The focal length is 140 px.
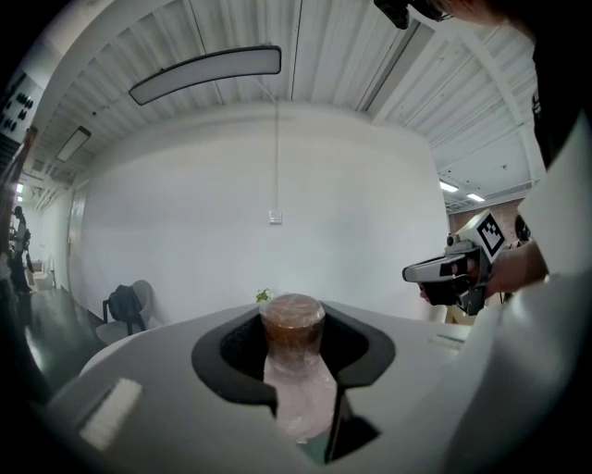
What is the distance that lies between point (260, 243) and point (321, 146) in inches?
38.23

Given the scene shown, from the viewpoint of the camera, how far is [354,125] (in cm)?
115.2

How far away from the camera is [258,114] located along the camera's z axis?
1073 mm

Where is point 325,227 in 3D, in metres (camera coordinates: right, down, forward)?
(0.225, -0.061, 1.031)

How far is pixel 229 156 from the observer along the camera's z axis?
1.015 meters

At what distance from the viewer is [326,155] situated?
1087 mm

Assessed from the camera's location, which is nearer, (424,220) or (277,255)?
(277,255)

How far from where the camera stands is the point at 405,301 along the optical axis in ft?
3.431

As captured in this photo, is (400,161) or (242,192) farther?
(400,161)

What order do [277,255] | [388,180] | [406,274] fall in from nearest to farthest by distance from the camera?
[406,274], [277,255], [388,180]

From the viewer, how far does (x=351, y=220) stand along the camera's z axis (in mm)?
1053

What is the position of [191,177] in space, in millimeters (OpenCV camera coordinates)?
(-883, -494, 973)

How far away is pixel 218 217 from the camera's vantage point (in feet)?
3.182

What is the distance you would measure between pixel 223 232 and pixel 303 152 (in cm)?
91.5

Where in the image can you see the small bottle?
[296,371]

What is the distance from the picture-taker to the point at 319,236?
3.351ft

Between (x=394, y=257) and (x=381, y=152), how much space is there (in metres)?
1.037

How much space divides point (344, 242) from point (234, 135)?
4.327 feet
